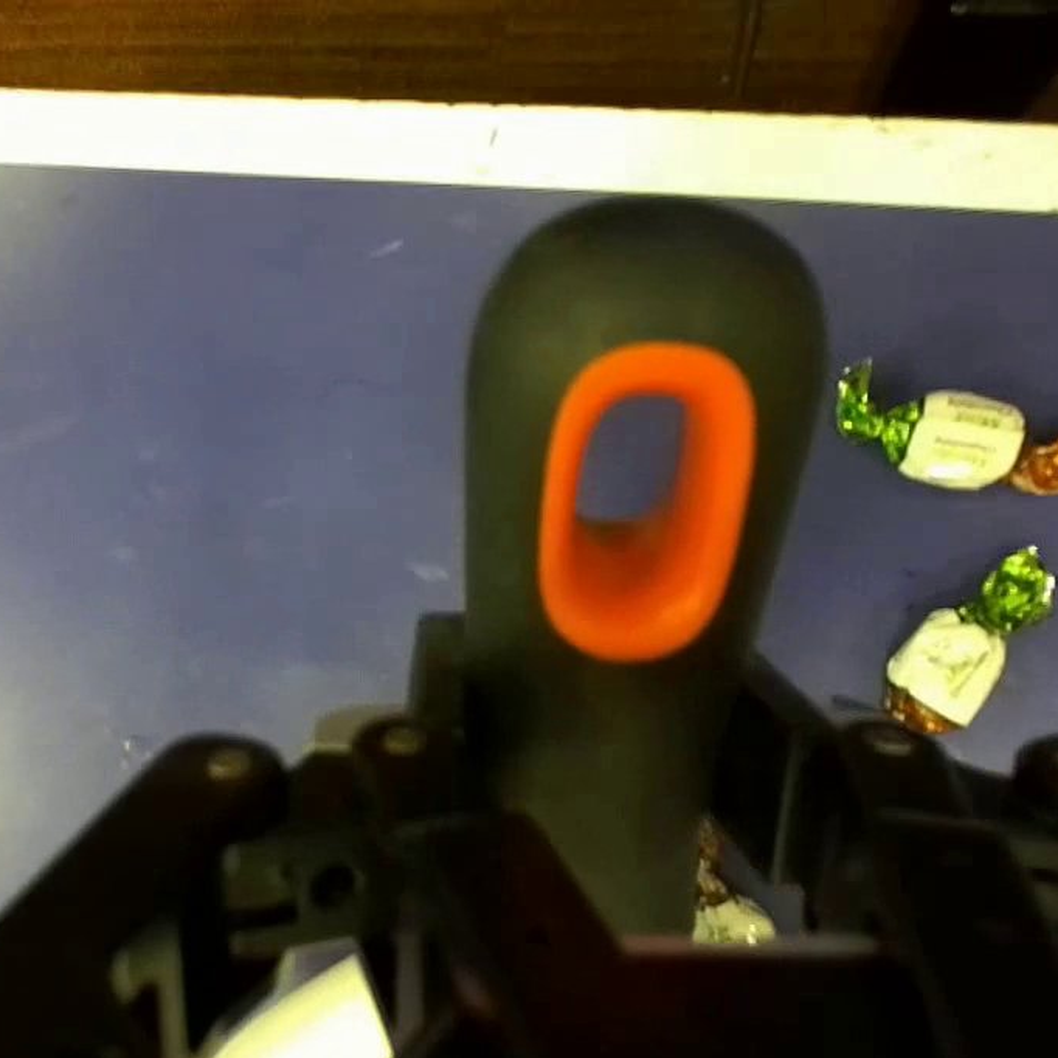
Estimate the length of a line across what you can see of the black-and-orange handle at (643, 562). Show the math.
True size ≈ 3.5 cm
Opposite edges: (466, 518), (766, 593)
Size in pixels = √((766 - 466)² + (593 - 518)²) = 309 px
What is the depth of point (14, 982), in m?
0.089
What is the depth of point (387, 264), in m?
0.308
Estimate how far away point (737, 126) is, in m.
0.285
